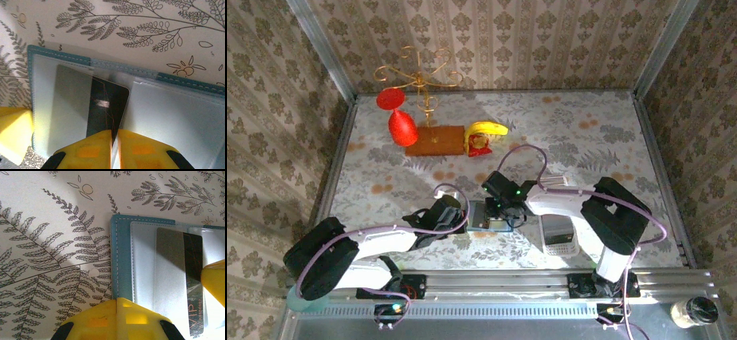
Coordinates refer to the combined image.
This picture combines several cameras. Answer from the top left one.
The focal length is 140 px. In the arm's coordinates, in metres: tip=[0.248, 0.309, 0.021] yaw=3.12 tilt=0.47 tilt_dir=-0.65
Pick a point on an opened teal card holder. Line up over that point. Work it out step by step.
Opened teal card holder: pixel (189, 84)
Going straight down, the gripper lands at: (116, 135)
Gap right in the image: about 0.043 m
Gap up in the image: about 0.038 m
Image right, in the arm's axes = (cos(yaw), sin(yaw)) = (cos(3.12), sin(3.12)) = (-1.000, 0.022)
Image up, in the arm's axes = (-sin(yaw), cos(yaw)) = (-0.022, -1.000)
Move = gap right * image right + gap up * image up = 0.043 * (-1.000, 0.022) + 0.038 * (-0.022, -1.000) = (-0.044, -0.037) m
New position = tip + move = (0.248, 0.309) + (-0.044, -0.037) = (0.204, 0.272) m
Distance to move = sqrt((-0.044)^2 + (-0.037)^2) = 0.057 m
Lined up before the move (within 0.02 m)? 0.057 >= 0.02, so no
